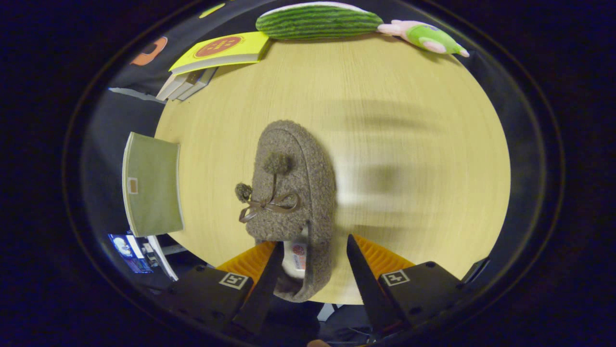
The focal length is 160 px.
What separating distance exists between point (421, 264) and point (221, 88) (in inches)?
19.37

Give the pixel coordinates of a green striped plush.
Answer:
[319,20]

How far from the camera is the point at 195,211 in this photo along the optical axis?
0.899 feet

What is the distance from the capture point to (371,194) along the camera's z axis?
17.6 cm

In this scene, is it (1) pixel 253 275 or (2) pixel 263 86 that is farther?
(2) pixel 263 86

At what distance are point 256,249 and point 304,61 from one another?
13.40 inches

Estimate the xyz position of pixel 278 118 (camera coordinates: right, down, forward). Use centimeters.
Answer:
(-5.4, -10.6, 22.0)

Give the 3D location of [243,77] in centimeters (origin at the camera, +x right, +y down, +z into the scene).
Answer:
(-16.0, -26.6, 25.9)

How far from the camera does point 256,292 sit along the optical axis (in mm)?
60

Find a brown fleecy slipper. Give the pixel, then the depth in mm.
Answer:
(294, 193), 139 mm

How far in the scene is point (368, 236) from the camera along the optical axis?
17.4cm

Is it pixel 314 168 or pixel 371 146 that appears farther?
pixel 371 146

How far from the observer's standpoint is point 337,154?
191 millimetres

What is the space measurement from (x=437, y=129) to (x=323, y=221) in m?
0.20

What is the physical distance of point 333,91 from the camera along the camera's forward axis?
0.648 ft

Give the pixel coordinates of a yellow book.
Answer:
(222, 50)

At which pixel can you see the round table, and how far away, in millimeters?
[414,86], 162 millimeters

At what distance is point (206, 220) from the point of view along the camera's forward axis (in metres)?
0.26

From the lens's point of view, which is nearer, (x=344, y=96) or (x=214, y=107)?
(x=344, y=96)

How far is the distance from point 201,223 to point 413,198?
0.39 m

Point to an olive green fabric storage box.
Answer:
[153, 185]

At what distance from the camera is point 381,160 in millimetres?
175
